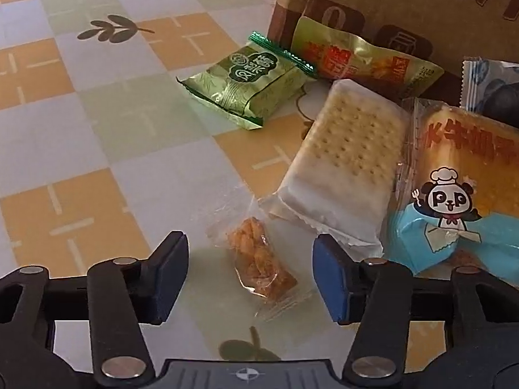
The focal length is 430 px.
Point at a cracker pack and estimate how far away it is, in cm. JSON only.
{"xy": [342, 162], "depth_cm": 19.7}
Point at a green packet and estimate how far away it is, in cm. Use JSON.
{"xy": [248, 85], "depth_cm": 22.0}
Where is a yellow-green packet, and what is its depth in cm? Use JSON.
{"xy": [364, 62], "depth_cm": 22.5}
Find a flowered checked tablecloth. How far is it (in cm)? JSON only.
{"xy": [29, 99], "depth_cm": 20.7}
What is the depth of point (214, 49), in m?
0.27
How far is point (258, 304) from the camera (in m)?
0.16
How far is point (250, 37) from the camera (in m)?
0.27
